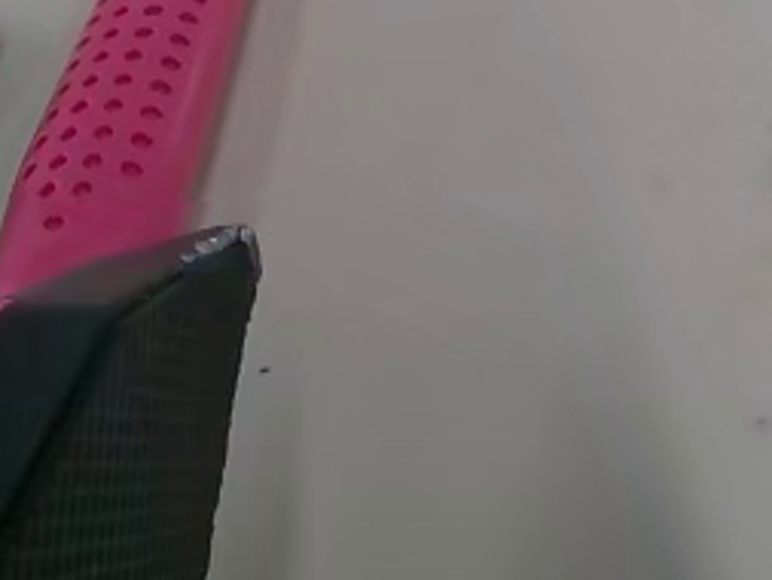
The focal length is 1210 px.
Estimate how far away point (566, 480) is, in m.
0.14
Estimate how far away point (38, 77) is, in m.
0.18
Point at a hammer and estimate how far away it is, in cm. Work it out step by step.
Location: (147, 74)
Opposite edges: (78, 44), (224, 89)
Span in pixels = √((224 - 78)² + (89 - 44)²) = 153 px
Physical span ≈ 2.1 cm
Depth = focal length · physical span / span in pixels = 1210 · 2.1 / 153 = 16.6 cm
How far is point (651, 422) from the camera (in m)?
0.14
